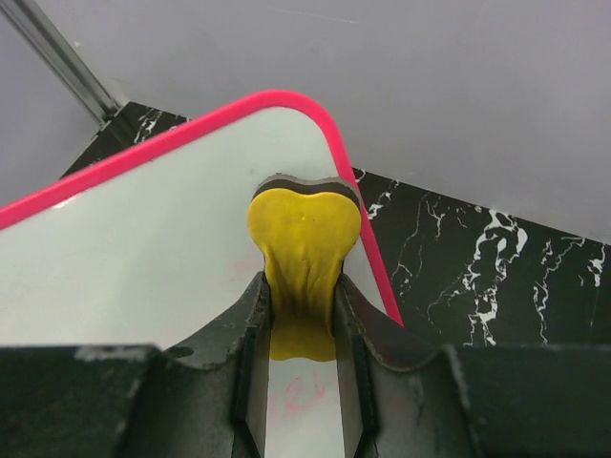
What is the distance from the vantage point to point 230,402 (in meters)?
0.062

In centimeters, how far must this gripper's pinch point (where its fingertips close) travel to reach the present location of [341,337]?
4.5

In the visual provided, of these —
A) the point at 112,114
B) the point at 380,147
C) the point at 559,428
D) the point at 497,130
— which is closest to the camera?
the point at 559,428

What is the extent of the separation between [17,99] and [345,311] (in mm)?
542

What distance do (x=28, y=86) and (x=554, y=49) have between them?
1.823 ft

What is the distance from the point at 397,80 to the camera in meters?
0.289

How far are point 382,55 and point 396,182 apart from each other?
0.486 feet

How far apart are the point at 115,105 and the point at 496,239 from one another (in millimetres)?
534

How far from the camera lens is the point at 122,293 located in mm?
152

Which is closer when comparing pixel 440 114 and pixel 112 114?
pixel 440 114

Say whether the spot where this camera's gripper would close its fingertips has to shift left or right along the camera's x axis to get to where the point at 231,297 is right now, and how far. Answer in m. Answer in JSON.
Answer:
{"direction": "left", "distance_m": 0.031}

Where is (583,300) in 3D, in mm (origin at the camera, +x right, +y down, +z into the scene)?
(233, 57, 313)

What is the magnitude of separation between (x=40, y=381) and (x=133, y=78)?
527mm

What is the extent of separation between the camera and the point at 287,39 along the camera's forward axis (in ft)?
0.999

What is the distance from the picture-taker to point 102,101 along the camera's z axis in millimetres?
530

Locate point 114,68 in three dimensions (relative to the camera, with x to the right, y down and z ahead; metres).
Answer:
(-0.247, -0.209, 0.468)

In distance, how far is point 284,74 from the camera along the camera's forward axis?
340mm

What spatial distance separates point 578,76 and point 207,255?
0.243 metres

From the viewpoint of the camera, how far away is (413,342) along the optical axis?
0.084m

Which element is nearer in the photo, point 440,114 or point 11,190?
point 440,114

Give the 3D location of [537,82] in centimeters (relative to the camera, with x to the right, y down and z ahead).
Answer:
(14.8, -9.8, 24.1)

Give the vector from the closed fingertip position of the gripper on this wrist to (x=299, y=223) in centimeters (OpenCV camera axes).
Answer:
(-0.1, -2.2, -2.9)

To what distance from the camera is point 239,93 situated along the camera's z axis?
1.308 feet

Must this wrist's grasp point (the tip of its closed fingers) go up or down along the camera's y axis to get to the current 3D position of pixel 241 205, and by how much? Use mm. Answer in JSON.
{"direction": "up", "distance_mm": 30}

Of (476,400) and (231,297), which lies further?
(231,297)

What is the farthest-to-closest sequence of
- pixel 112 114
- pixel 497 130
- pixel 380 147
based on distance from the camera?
pixel 112 114 → pixel 380 147 → pixel 497 130

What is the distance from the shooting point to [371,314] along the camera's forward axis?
103 millimetres
